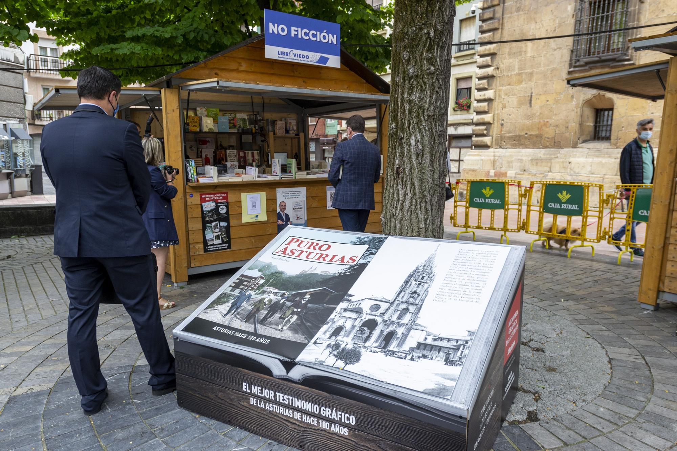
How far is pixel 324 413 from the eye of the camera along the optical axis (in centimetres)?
230

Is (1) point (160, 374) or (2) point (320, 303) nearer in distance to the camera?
(2) point (320, 303)

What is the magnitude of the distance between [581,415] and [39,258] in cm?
798

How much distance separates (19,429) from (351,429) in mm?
2036

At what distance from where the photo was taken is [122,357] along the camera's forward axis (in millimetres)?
3752

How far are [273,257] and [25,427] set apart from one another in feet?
5.79

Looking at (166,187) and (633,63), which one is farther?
(633,63)

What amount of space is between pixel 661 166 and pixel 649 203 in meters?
2.08

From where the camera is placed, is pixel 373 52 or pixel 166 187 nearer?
pixel 166 187

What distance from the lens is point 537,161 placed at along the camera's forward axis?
1573cm

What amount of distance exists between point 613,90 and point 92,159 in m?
7.03

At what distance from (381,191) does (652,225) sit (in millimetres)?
3969

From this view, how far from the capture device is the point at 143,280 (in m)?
2.92

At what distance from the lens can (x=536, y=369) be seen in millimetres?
3572

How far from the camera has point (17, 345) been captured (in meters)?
4.11

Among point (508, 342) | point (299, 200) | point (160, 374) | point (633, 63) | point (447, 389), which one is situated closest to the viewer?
point (447, 389)

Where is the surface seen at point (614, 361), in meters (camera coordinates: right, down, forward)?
(2.19, 1.08, 3.73)

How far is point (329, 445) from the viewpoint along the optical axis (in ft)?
7.64

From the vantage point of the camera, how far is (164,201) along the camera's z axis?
492cm

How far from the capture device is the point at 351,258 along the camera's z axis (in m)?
2.84

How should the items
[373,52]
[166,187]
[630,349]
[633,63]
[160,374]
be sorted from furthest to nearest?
[633,63] > [373,52] > [166,187] > [630,349] > [160,374]

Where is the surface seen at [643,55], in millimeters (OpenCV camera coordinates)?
(8898, -4950, 13703)

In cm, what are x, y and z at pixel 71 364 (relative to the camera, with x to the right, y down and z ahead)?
(-162, 85, 286)
